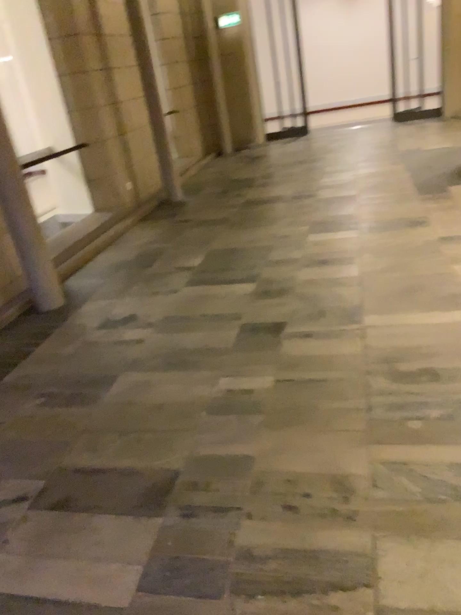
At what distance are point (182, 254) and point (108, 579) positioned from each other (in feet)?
10.9

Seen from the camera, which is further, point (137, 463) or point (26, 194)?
point (26, 194)

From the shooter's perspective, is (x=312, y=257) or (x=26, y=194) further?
(x=312, y=257)

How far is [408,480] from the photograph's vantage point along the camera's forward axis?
6.25 ft

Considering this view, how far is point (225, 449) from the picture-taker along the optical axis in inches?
87.6

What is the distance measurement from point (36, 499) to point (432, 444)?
1622 mm

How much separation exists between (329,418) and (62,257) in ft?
11.2

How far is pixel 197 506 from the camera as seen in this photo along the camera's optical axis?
1.95m

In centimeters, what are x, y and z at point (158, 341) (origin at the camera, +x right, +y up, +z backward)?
(-45, -25, -323)

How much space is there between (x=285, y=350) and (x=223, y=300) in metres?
0.89

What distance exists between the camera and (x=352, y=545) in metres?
1.69

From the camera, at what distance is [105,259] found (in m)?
4.97

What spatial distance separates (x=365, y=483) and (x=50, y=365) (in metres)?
2.05

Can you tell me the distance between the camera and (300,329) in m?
3.10

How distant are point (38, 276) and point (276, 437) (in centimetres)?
247

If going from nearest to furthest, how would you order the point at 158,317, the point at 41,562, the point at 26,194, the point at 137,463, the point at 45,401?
the point at 41,562
the point at 137,463
the point at 45,401
the point at 158,317
the point at 26,194

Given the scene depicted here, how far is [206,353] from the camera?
9.88 ft

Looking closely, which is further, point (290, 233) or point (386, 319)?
point (290, 233)

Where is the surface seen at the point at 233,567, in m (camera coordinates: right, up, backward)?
(0.01, -0.87, -1.68)

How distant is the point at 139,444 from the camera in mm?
2342

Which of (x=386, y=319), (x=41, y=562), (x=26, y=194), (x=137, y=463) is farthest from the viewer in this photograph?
(x=26, y=194)

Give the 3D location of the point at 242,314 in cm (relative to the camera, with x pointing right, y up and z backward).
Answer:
(9, -9, -340)

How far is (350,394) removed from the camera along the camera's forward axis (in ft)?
7.99
